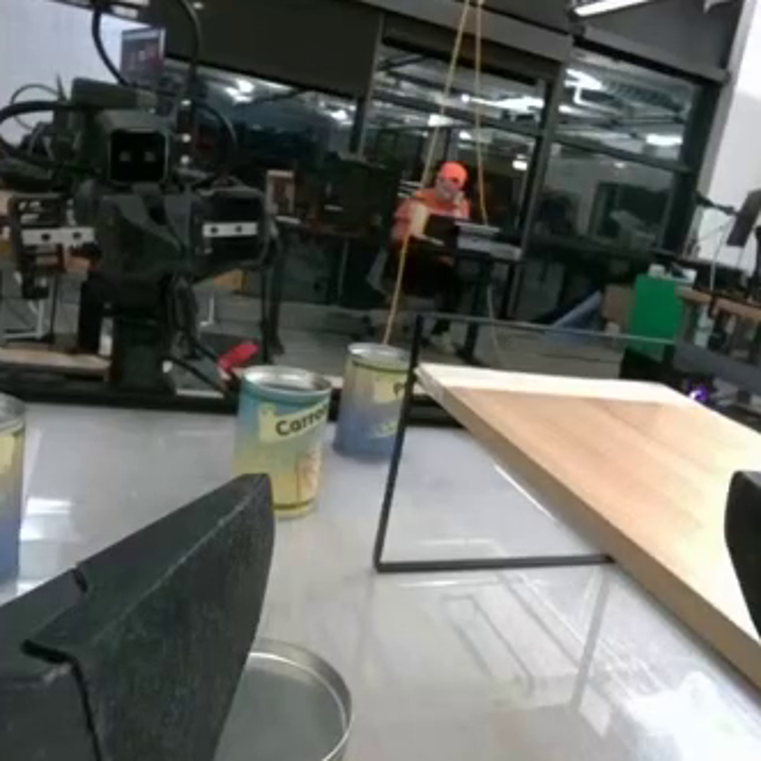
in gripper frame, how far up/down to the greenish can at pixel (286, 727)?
10.9 centimetres down
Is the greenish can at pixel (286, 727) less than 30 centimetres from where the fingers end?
Yes
